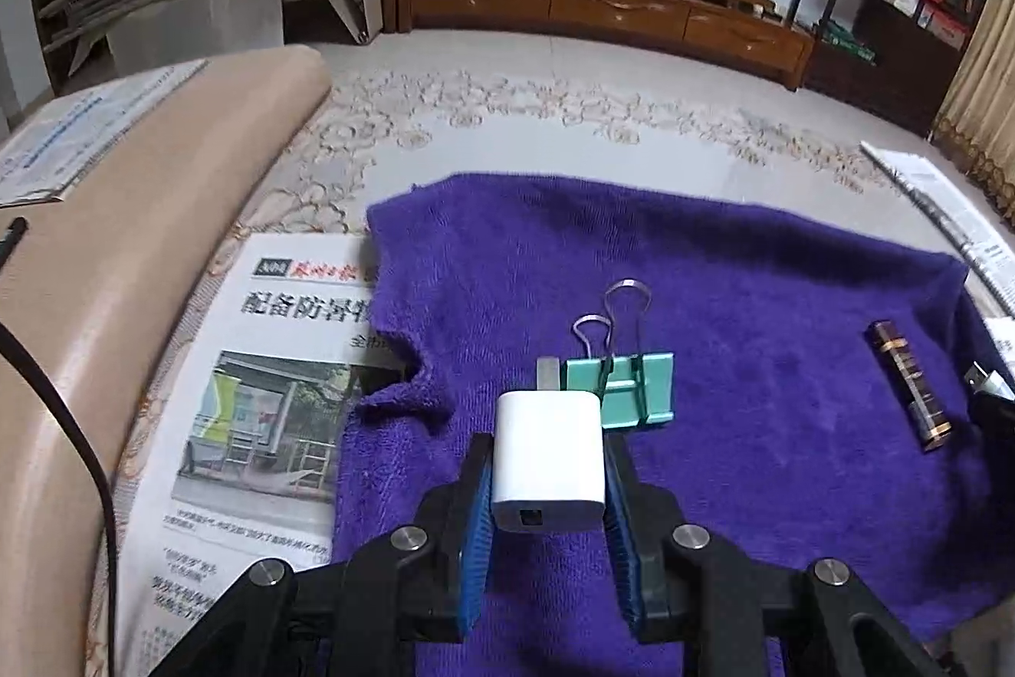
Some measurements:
Prompt: Viewed in portrait after an anticlockwise quarter-turn, does the purple towel at (x=786, y=448) lie toward the top or bottom?
A) top
B) bottom
Response: A

Prompt: Suppose a leash fixed at the camera lets a toy go as far as the white USB charger at (x=547, y=486) at most. Could the toy get to the green binder clip at (x=632, y=386)?
A) no
B) yes
Response: A

Prompt: Left or right: which direction should I push the purple towel at (x=786, y=448) to close its gap with the photo's centre line?
A) right
B) left
Response: B

